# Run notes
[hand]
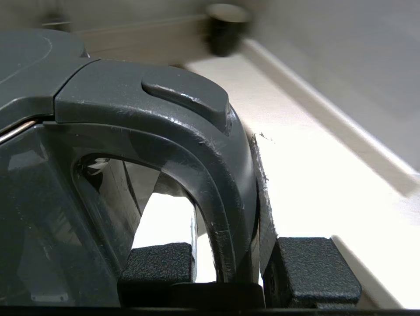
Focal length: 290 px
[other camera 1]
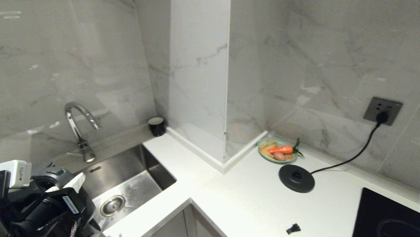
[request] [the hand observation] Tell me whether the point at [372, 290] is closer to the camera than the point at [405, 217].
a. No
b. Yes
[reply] b
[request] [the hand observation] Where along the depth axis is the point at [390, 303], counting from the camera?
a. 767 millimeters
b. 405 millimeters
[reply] b
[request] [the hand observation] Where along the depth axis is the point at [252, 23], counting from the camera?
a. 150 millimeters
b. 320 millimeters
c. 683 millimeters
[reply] c
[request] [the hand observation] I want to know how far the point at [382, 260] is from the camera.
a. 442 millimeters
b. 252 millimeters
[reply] a
